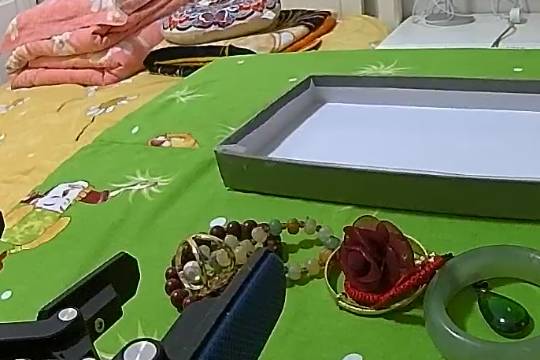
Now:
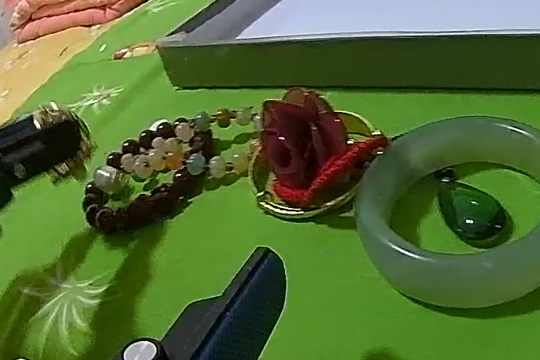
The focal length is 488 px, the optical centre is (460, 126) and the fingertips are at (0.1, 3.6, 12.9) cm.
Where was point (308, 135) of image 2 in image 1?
[383, 254]
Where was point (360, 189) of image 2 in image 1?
[424, 296]
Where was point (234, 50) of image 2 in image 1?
[292, 167]
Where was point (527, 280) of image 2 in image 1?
out of view
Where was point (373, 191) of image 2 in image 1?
[437, 298]
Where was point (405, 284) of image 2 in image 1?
out of view
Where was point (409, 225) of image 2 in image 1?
[459, 321]
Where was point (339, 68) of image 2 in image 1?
[386, 193]
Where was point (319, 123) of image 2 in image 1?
[391, 245]
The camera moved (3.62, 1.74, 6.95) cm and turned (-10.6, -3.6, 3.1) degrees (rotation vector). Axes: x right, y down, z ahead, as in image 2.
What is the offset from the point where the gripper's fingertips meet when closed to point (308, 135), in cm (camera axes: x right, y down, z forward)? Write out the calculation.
In image 1: (383, 254)
Lens distortion: small
With the camera's turn undone = (383, 254) rotated by (10.6, 3.6, -3.1) degrees = (420, 163)
Parallax in x = 420 - 308 = 112 px
Pixels from centre = 420 - 460 = -40 px
Depth = (focal length * move right - pixels from centre * move ahead) / parallax = (488 * 3.62 - (-40) * 6.95) / 112 = (1766.56 - (-278)) / 112 = 2044.56 / 112 = 18.3 cm
Right of the camera: about -5.9 cm
Down from the camera: about 0.4 cm
Offset = (right, down, depth) - fingertips = (-5.9, 0.4, 18.3) - (0.1, 3.6, 12.9) = (-6.0, -3.2, 5.4) cm
Between the fingers? no
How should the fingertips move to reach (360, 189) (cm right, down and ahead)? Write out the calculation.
In image 1: (424, 296)
Lens distortion: small
With the camera's turn undone = (424, 296) rotated by (10.6, 3.6, -3.1) degrees = (462, 200)
Parallax in x = 462 - 360 = 102 px
Pixels from centre = 462 - 460 = 2 px
Depth = (focal length * move right - pixels from centre * move ahead) / parallax = (488 * 3.62 - 2 * 6.95) / 102 = (1766.56 - 13.9) / 102 = 1752.66 / 102 = 17.2 cm
Right of the camera = (x - centre x) * depth / focal length = (360 - 460) * 17.2 / 488 = -3.5 cm
Down from the camera = (y - centre y) * depth / focal length = (189 - 126) * 17.2 / 488 = 2.2 cm
Offset = (right, down, depth) - fingertips = (-3.5, 2.2, 17.2) - (0.1, 3.6, 12.9) = (-3.6, -1.4, 4.3) cm
Between the fingers? no
